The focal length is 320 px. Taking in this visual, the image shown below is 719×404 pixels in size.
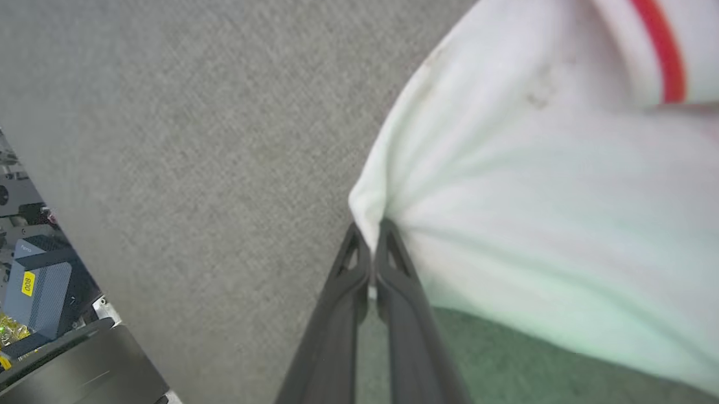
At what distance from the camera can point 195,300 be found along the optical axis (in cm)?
11.8

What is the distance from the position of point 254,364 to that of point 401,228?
80mm

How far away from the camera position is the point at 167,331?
0.409 feet

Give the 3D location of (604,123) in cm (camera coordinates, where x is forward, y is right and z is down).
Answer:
(7.8, 6.2, -2.0)

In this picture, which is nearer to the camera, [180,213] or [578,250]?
[578,250]

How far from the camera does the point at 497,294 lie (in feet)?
0.306

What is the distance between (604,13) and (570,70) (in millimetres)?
14

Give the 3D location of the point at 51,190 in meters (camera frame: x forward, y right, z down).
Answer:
(0.123, -0.122, -0.005)

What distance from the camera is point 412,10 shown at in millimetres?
82

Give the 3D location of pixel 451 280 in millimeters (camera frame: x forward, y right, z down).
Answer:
(95, 28, 24)

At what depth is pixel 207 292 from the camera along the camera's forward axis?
0.116m

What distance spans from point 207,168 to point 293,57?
1.79 inches

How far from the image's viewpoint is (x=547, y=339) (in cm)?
9.3

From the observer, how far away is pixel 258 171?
101 millimetres

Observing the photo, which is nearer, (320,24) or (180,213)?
(320,24)

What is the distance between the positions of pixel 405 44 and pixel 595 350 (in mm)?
104

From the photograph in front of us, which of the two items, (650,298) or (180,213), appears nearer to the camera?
(650,298)

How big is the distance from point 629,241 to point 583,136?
3.1cm

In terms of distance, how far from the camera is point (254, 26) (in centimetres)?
9.1

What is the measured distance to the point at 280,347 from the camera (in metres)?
0.115
